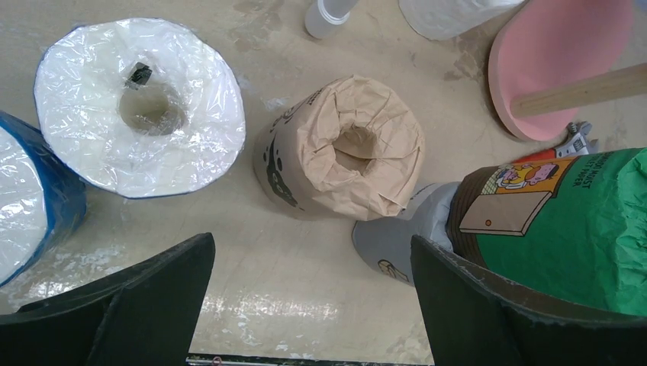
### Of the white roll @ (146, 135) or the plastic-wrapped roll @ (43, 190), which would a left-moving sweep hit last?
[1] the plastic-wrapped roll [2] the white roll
[1]

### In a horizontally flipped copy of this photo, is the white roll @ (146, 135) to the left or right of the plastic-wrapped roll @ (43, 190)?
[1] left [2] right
[1]

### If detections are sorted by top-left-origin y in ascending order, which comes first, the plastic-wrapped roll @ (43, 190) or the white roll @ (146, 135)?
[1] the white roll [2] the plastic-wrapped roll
[1]

